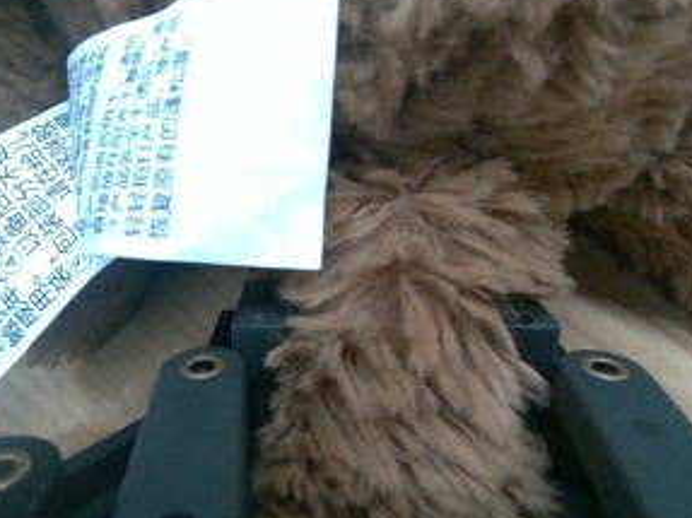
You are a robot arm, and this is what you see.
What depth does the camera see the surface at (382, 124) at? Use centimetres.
8.2
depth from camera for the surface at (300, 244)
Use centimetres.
7.9
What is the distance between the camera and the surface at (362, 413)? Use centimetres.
7.1
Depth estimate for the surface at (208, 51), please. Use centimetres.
9.7
